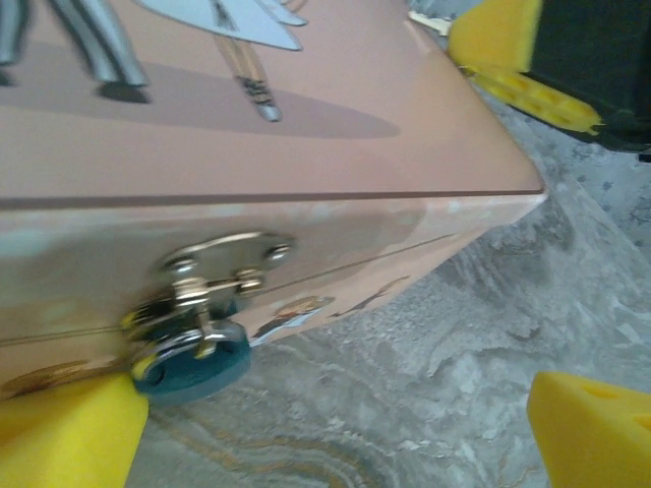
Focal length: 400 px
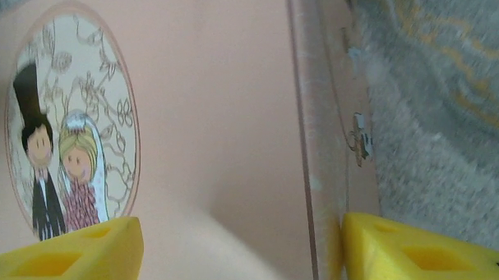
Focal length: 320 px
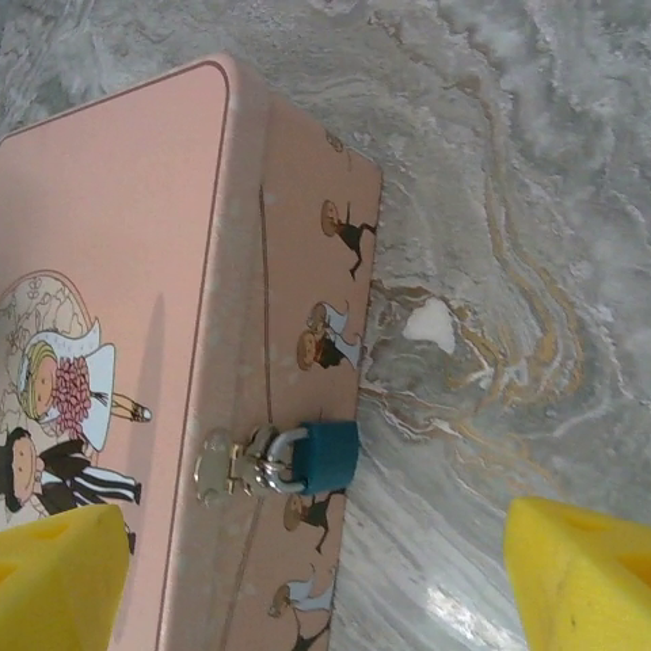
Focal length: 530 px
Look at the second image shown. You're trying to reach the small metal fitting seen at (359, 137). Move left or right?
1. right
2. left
1. right
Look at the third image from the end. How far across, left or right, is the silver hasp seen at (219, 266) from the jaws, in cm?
Left by 1.9 cm
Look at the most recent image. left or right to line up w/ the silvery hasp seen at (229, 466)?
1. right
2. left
2. left
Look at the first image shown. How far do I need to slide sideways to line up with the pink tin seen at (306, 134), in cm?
Left by 0.6 cm
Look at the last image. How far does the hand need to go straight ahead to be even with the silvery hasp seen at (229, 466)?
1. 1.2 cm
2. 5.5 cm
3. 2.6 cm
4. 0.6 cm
2. 5.5 cm
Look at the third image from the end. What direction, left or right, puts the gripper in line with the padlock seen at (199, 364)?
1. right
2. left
2. left
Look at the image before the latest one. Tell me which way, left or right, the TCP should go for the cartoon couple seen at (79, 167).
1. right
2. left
2. left
